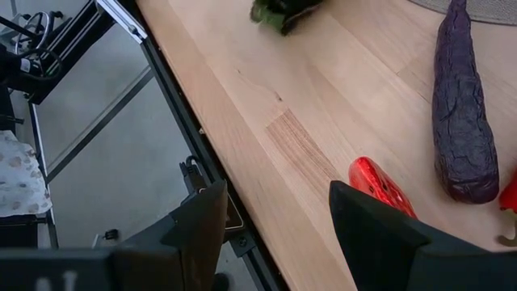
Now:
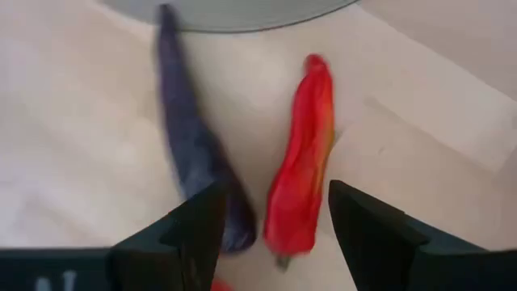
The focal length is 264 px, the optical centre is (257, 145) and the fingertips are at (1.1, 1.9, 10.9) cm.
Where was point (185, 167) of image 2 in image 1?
[451, 107]
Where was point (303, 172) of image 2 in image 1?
out of view
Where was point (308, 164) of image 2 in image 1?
out of view
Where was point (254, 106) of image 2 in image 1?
out of view
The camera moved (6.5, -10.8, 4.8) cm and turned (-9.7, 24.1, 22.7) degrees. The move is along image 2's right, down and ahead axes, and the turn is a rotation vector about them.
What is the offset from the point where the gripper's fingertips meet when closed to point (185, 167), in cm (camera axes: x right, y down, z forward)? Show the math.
Match in image 1: (451, 107)
Lens distortion: small
Corrected for the turn = (451, 107) rotated by (9.7, -24.1, -22.7) degrees = (289, 26)
Disparity in y = 26 - 167 = -141 px
Pixels from centre = 26 - 145 = -119 px
Depth = (focal length × move down - pixels from centre × move ahead) / disparity = (264 × (-10.8) - (-119) × 4.8) / (-141) = (-2851.2 - (-571.2)) / (-141) = -2280 / (-141) = 16.2 cm
Right of the camera = (x - centre x) × depth / focal length = (185 - 257) × 16.2 / 264 = -4.4 cm
Down from the camera = (y - centre y) × depth / focal length = (167 - 145) × 16.2 / 264 = 1.3 cm
Offset = (right, down, depth) - fingertips = (-4.4, 1.3, 16.2) - (1.1, 1.9, 10.9) = (-5.5, -0.6, 5.3) cm
Between the fingers? no
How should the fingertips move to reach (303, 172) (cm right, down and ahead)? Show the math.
Match in image 1: out of view, so can't triangulate
Depth ≈ 14.9 cm
Right of the camera = (x - centre x) × depth / focal length = (303 - 257) × 14.9 / 264 = 2.6 cm
Down from the camera = (y - centre y) × depth / focal length = (172 - 145) × 14.9 / 264 = 1.5 cm
Offset = (right, down, depth) - fingertips = (2.6, 1.5, 14.9) - (1.1, 1.9, 10.9) = (1.5, -0.4, 4.0) cm
Between the fingers? no
